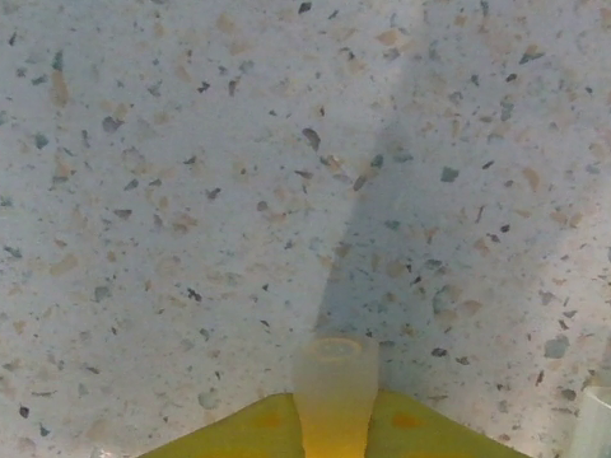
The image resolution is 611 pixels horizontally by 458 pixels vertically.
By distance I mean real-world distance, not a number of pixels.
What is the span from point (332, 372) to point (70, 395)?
5.1cm

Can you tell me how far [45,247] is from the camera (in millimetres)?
93

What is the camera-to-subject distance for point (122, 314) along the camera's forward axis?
9.4cm

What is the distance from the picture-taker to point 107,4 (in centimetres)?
8.8

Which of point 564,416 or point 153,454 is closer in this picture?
point 153,454

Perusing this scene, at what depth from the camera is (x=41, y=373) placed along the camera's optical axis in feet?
0.315

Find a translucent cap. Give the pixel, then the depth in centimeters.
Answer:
(336, 367), 8.8 centimeters

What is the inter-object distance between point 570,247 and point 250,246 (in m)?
0.059

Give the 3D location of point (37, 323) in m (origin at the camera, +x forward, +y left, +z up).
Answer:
(0.095, 0.051, -0.018)

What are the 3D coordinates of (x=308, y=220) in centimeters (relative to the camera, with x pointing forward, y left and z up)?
(9.1, -0.1, 0.1)

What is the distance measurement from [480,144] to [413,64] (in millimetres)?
19

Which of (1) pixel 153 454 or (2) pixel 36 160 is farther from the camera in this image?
(2) pixel 36 160

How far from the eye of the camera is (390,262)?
91mm

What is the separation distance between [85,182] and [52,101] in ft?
0.050

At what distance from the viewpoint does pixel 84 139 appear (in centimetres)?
9.1

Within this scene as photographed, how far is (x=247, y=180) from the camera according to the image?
0.090m

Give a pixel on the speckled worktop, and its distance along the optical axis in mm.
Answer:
[175, 127], 90 mm

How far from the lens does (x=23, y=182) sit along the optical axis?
3.63 inches
